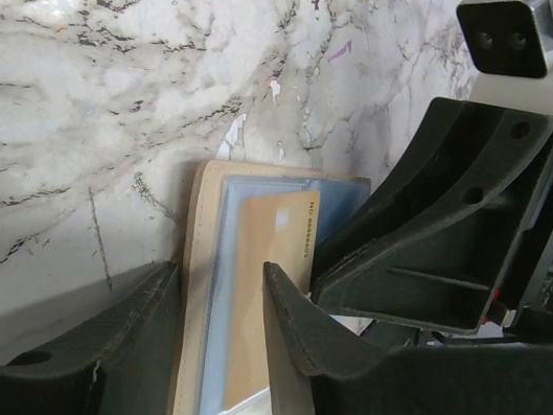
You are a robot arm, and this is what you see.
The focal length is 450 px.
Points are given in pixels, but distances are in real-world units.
[INFO] Distance (the spot at pixel column 261, row 77, the spot at pixel column 99, row 361): 13 cm
[INFO] front-most of the spot at pixel column 261, row 77, the spot at pixel column 99, row 361: The spot at pixel column 99, row 361
[INFO] the spot at pixel column 129, row 223 z distance from camera: 13 cm
[INFO] closer one (the spot at pixel column 347, row 280, the spot at pixel column 217, row 338): The spot at pixel column 217, row 338
[INFO] more distant of the spot at pixel column 391, row 183 / the spot at pixel column 190, row 13: The spot at pixel column 391, row 183
